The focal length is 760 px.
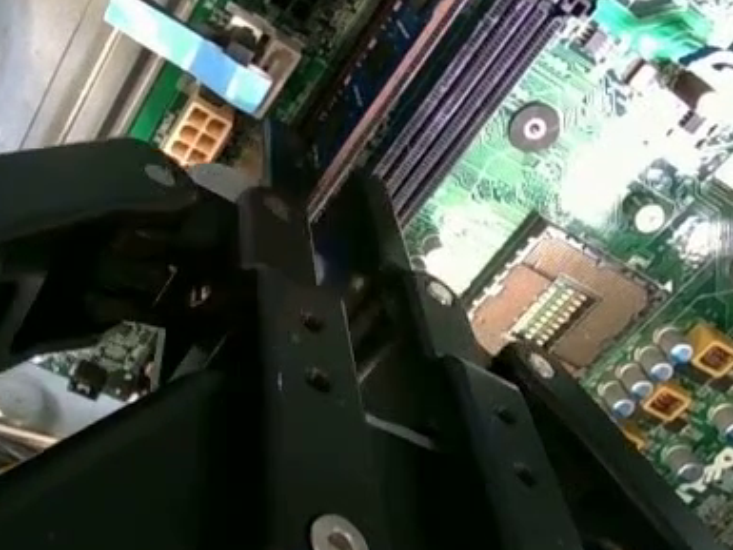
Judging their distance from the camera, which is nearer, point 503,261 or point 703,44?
point 703,44

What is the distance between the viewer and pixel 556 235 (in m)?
0.193

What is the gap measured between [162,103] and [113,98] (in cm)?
1.7

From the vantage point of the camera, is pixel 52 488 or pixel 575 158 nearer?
pixel 52 488

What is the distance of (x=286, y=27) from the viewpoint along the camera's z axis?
156 mm

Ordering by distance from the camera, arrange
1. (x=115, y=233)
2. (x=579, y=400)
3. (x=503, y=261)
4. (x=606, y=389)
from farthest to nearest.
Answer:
(x=606, y=389) → (x=503, y=261) → (x=579, y=400) → (x=115, y=233)

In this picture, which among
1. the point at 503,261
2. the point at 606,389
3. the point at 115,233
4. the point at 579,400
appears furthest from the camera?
the point at 606,389

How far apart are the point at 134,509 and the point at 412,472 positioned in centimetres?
3.4

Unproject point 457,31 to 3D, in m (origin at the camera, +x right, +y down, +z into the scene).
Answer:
(0.019, -0.052, 0.160)

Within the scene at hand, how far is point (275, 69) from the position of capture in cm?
15.5

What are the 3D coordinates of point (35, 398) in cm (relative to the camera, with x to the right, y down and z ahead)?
(-9.9, 3.7, 21.9)

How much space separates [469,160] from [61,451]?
13.2cm

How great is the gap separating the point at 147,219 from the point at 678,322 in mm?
162

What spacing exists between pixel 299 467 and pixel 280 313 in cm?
2.5

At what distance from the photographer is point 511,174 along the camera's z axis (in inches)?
7.24

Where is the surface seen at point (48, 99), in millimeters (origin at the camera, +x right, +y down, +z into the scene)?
(-78, -43, 174)

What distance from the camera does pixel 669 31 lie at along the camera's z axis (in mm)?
169

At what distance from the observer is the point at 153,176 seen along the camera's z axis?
106 millimetres

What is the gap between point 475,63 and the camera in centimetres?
16.1

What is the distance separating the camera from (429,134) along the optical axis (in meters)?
0.169

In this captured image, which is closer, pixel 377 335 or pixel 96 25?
pixel 377 335

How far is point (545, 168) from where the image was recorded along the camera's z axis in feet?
0.604
